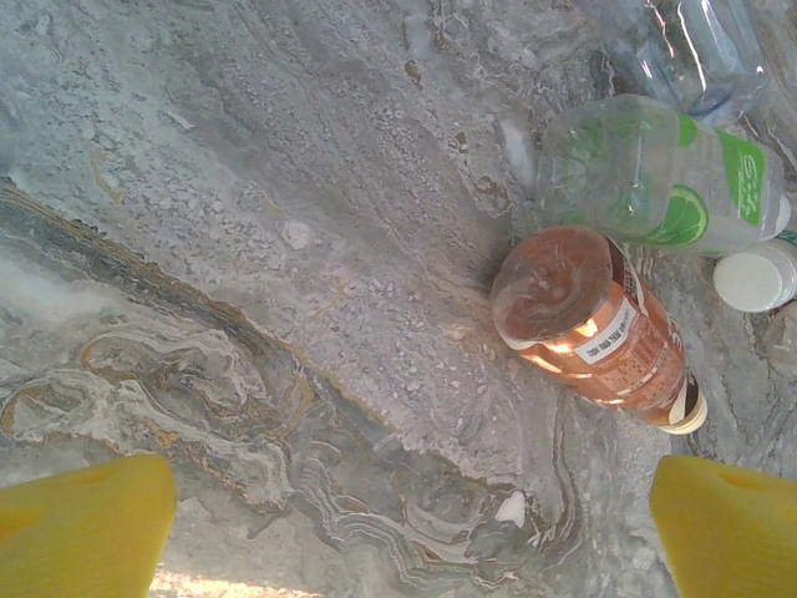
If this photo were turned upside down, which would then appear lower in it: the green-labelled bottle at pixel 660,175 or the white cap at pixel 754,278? The green-labelled bottle
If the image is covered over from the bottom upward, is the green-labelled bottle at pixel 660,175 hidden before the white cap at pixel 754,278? No
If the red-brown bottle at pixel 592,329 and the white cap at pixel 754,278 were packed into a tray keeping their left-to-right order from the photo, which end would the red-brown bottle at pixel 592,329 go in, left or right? Left
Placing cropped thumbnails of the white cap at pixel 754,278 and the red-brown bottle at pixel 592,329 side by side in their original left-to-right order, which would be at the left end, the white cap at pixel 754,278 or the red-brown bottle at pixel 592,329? The red-brown bottle
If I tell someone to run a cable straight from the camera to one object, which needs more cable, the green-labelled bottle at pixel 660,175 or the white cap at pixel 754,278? The white cap
